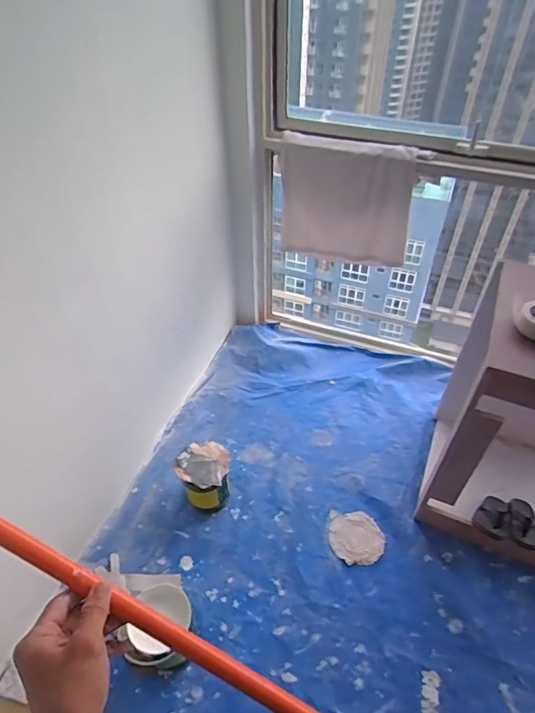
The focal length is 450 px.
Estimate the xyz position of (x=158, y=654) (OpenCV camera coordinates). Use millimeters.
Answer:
(-286, 782, 1190)

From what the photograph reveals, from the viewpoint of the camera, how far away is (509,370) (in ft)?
3.784

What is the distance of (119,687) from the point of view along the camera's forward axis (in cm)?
122.4

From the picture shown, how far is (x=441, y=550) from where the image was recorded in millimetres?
1542

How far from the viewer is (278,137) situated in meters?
1.729

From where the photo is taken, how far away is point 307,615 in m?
1.400

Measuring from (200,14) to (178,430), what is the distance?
55.59 inches

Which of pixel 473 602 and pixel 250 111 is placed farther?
pixel 250 111

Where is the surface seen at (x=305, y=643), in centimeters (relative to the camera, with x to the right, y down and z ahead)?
(11.3, 84.8, 134.1)

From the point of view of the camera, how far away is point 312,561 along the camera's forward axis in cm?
150.2

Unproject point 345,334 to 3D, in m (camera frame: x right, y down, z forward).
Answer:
(0.384, -0.109, 2.240)

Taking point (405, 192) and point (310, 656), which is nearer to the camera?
point (310, 656)

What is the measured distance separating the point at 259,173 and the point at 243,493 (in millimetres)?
1236

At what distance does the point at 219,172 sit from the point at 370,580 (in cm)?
154.3

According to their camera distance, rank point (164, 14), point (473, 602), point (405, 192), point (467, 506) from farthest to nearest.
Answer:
point (467, 506), point (405, 192), point (473, 602), point (164, 14)

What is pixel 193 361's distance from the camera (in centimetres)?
200.4

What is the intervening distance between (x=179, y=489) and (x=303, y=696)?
2.459 feet

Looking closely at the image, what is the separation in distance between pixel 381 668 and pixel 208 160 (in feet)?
5.717

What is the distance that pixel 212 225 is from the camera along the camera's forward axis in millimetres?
1837

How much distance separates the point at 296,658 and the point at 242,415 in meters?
0.911

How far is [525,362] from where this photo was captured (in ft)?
3.659

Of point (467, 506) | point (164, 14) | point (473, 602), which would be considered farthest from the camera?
point (467, 506)

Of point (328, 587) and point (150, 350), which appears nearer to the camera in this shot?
point (328, 587)
